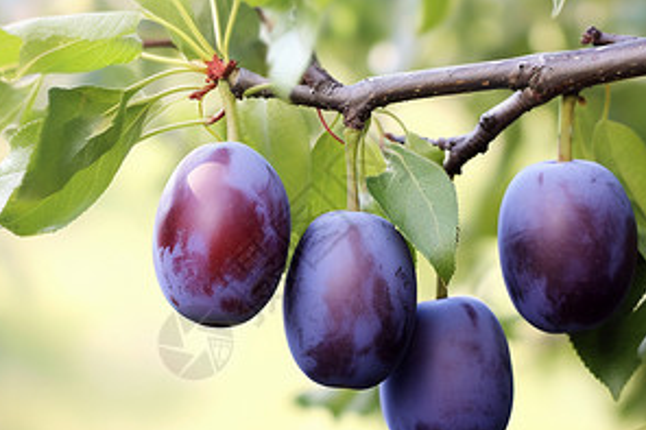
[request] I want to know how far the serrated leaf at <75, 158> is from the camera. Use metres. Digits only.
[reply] 0.42
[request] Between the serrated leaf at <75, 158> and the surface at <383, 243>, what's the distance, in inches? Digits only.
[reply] 3
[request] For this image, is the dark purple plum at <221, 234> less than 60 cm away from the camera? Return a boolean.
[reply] true
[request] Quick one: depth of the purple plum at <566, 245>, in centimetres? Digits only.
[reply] 43
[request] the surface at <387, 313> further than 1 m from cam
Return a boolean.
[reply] false
